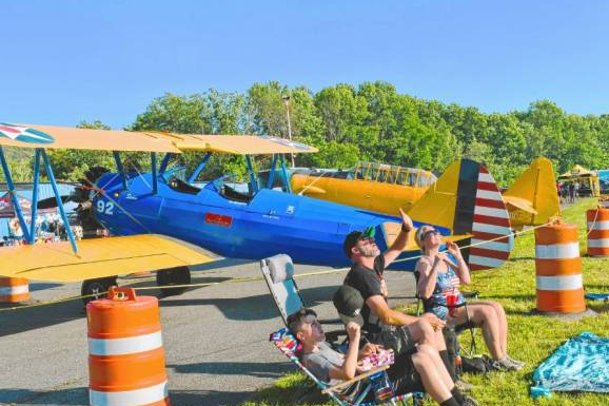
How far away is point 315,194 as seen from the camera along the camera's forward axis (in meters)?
18.4

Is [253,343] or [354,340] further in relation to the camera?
[253,343]

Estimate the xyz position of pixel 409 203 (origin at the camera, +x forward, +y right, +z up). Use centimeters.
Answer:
(1653, 298, 0)

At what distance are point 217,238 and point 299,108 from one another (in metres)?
61.1

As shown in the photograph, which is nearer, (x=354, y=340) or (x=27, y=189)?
(x=354, y=340)

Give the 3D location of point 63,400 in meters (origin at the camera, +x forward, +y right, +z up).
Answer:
(5.45, -2.29, -1.87)

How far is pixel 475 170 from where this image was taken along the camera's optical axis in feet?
33.4

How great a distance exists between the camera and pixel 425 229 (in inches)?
220

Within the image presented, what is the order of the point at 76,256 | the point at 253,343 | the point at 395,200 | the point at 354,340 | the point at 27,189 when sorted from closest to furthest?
the point at 354,340 → the point at 253,343 → the point at 76,256 → the point at 395,200 → the point at 27,189

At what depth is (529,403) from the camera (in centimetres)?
451

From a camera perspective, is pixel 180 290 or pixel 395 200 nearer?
pixel 180 290

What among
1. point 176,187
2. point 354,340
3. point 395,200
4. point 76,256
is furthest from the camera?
point 395,200

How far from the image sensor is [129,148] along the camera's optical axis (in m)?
10.4

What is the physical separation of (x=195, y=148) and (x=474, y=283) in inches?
240

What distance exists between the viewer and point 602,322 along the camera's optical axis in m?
6.89

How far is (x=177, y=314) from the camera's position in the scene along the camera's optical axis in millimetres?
9686

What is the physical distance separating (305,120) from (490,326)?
6638 cm

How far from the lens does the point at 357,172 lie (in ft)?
57.7

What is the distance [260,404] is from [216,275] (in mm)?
9986

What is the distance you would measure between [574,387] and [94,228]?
10407mm

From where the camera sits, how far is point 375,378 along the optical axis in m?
3.95

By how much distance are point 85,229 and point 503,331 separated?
9.78 m

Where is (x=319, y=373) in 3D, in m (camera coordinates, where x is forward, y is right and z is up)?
(4.07, 0.11, -1.20)
